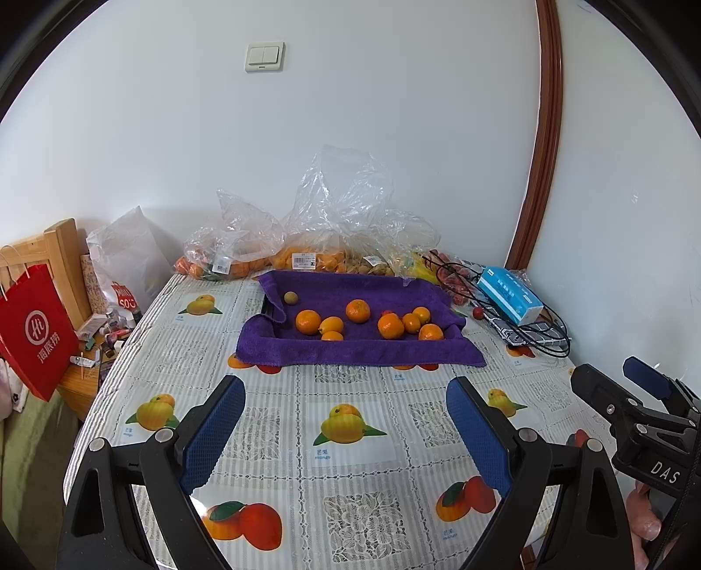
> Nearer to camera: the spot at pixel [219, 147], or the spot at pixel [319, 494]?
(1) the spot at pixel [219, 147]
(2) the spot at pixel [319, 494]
2
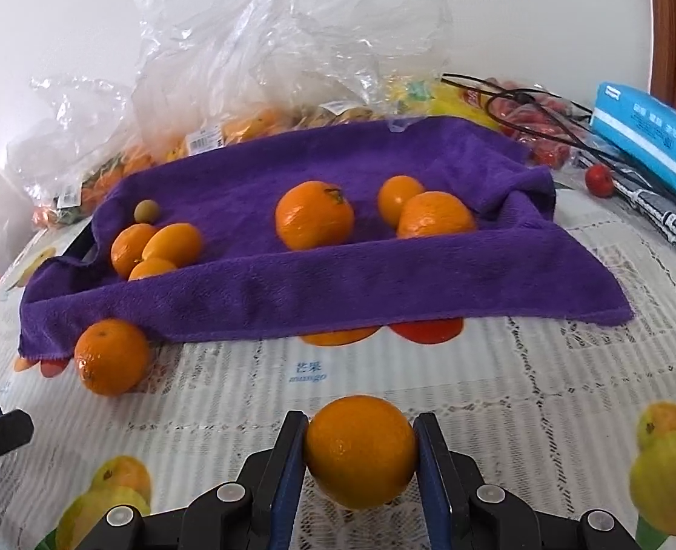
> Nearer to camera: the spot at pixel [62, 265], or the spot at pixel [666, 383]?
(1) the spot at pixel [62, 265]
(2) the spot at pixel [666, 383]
2
